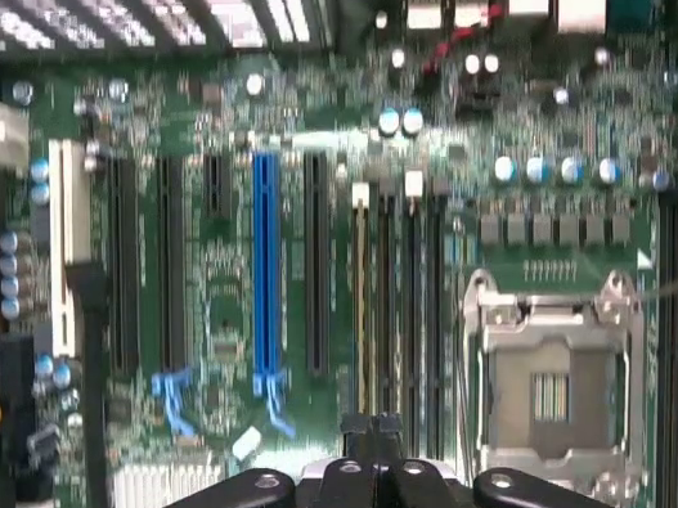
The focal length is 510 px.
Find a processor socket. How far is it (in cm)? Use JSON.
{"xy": [555, 360], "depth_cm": 20.6}
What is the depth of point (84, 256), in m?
0.210
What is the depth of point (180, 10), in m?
0.176
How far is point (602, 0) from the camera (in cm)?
17.6
